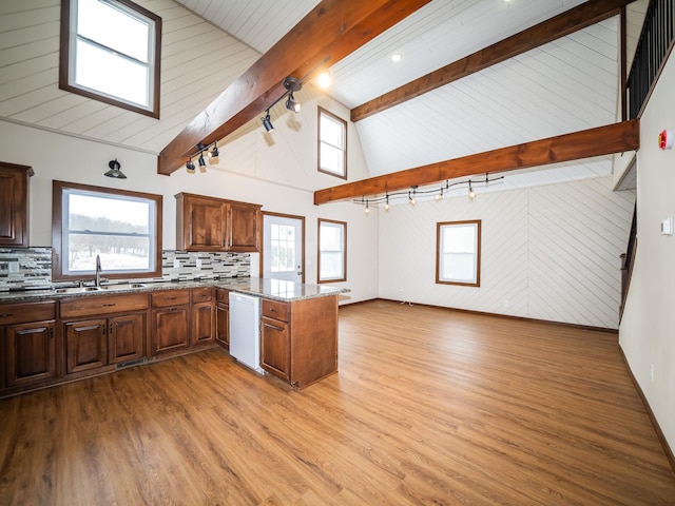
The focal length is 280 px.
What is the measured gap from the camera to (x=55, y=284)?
10.4ft

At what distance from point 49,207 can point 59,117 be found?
105 centimetres

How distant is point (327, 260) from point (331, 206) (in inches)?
51.2

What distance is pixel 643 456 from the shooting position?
74.1 inches

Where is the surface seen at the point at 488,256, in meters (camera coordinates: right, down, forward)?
(3.32, 0.08, 6.07)

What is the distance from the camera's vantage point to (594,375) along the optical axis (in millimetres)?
3125

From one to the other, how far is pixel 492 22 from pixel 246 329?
5476mm

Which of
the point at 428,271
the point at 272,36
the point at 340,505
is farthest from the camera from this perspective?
the point at 428,271

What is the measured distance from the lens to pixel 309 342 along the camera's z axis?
288 centimetres

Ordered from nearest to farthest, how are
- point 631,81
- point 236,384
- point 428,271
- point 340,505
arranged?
point 340,505 < point 236,384 < point 631,81 < point 428,271

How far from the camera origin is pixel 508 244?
581 cm

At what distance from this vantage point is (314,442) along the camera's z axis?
2.04m

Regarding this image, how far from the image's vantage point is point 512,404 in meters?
2.55

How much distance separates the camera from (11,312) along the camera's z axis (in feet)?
8.44

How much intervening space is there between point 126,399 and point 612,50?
7.19 metres

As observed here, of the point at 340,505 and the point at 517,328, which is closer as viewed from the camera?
the point at 340,505

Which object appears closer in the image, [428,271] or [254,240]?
[254,240]

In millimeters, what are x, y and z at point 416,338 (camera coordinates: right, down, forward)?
(1260, 1379, 4441)

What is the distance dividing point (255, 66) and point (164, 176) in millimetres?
2484

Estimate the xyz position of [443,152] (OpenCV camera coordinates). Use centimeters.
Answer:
(235, -223, 614)

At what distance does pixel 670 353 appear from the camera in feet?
6.40

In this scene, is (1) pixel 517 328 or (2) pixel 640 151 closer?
(2) pixel 640 151

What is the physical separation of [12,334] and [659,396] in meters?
5.56
